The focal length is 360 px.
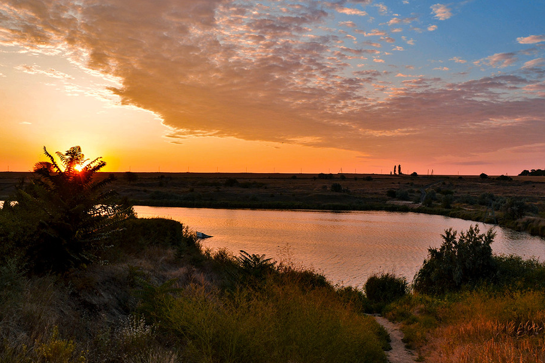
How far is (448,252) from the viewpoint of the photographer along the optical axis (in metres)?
17.1

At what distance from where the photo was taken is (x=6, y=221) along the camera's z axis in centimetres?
757

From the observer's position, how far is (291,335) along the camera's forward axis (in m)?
7.29

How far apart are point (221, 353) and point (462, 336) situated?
6.33 m

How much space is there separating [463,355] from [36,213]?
394 inches

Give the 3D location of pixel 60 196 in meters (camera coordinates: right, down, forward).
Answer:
(-5.24, 0.38, 8.84)

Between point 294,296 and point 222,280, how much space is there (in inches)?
247

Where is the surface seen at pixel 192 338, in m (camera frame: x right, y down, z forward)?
(-1.63, 3.19, 7.28)

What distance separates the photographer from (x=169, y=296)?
8.33 metres

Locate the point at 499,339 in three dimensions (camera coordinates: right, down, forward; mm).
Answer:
(5267, 3689, 8402)

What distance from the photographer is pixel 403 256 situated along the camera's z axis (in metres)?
27.1

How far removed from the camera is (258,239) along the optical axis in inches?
1225

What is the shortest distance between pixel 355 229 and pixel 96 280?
35520 millimetres

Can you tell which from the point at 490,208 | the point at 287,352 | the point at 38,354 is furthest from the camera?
the point at 490,208

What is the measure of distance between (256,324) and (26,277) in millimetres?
4789

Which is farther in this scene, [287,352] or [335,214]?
[335,214]

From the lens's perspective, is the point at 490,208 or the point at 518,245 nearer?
the point at 518,245

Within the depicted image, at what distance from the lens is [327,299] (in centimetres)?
1076

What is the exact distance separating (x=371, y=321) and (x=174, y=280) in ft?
22.6

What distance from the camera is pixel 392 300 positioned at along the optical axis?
56.3ft

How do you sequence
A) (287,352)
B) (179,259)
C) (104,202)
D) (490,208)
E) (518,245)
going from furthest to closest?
(490,208) > (518,245) > (179,259) > (104,202) > (287,352)

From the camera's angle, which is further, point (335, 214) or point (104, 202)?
point (335, 214)

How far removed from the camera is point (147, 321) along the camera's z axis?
310 inches
